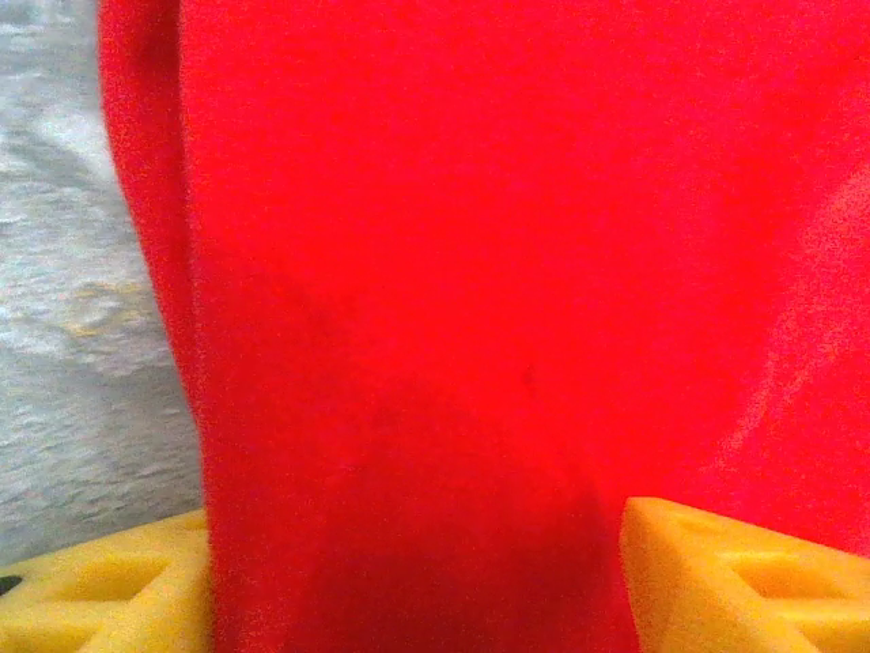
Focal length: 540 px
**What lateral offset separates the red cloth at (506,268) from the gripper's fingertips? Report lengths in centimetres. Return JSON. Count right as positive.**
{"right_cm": 1}

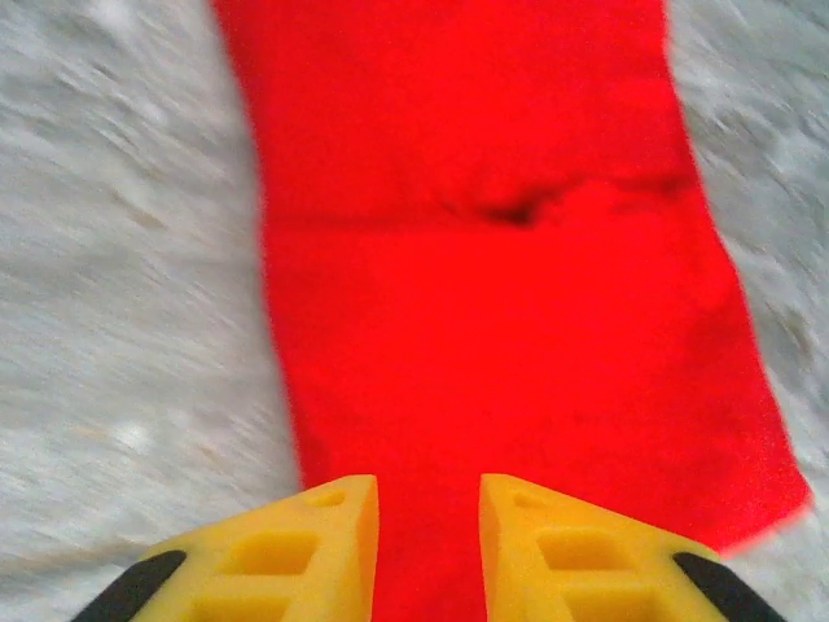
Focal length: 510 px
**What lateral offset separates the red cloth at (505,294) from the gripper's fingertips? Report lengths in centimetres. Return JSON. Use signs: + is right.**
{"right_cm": 4}

